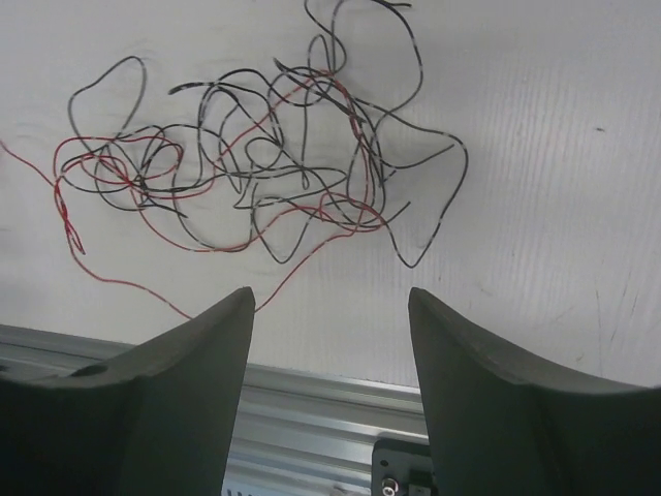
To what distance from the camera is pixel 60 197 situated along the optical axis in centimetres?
33.3

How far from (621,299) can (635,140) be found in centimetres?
9.3

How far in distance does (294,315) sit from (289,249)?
0.052 metres

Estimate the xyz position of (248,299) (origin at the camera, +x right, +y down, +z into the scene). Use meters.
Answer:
(-0.029, 0.016, 0.141)

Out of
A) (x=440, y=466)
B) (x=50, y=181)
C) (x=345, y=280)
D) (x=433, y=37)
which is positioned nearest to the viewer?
(x=440, y=466)

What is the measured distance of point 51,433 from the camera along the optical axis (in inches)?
1.90

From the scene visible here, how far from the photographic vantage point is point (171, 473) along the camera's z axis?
77 millimetres

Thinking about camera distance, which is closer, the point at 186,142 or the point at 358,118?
the point at 358,118

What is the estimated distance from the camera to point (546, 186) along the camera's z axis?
23.3cm

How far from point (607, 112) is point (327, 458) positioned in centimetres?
31.6

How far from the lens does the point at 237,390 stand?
12.5cm

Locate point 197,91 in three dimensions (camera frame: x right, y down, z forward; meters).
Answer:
(-0.092, -0.111, 0.274)

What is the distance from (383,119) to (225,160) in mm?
114

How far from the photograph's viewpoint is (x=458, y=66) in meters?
0.228

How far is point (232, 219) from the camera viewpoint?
0.295m

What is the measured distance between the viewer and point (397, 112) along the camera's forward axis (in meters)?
0.244

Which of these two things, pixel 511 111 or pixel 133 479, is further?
pixel 511 111
